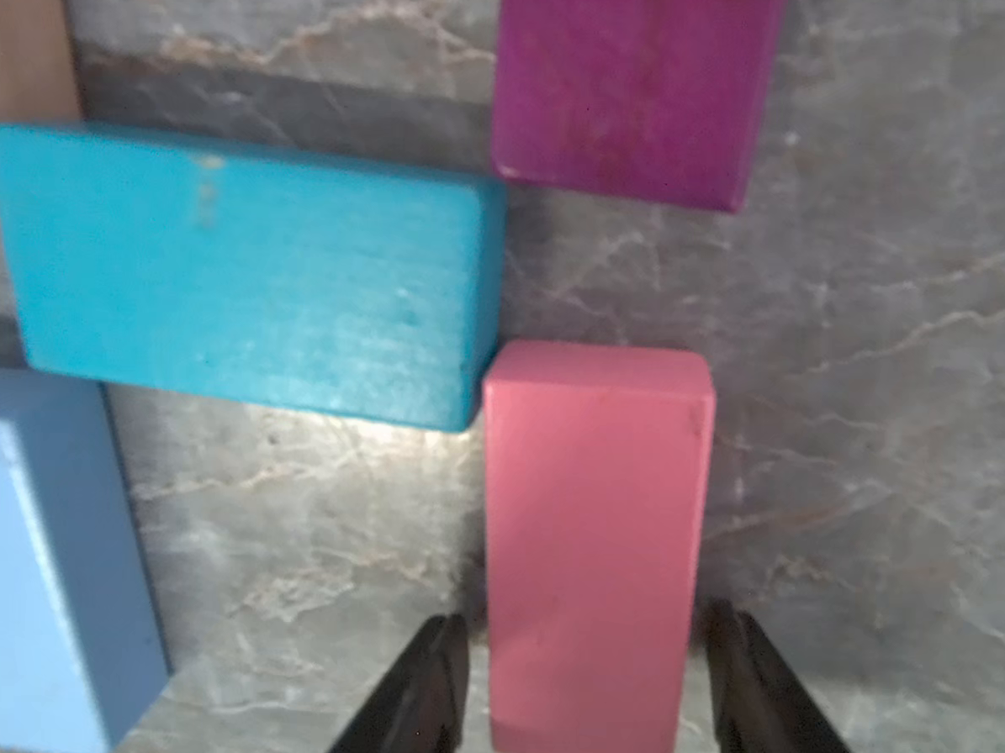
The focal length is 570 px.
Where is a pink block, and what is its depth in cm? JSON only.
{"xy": [599, 417], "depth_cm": 7.2}
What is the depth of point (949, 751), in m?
0.101
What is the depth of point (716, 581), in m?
0.095
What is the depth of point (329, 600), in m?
0.101
